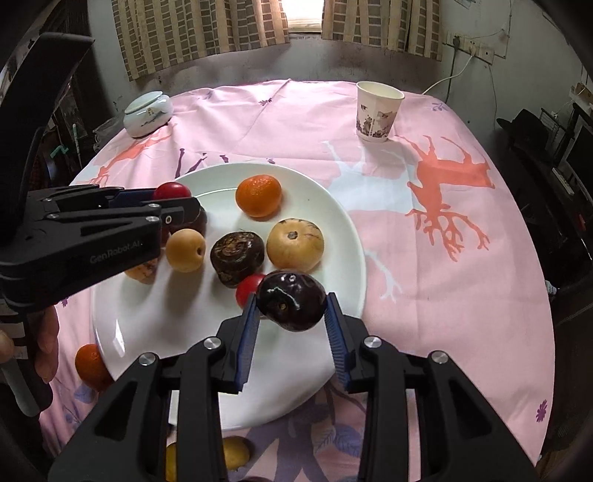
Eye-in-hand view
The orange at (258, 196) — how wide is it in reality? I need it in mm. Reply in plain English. It's about 45 mm across.
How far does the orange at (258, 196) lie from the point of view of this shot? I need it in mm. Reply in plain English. It's about 206 mm away.
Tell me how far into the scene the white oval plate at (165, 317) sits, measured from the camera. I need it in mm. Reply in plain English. That's 173 mm.
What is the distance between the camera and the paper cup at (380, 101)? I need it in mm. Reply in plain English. That's 247 mm.
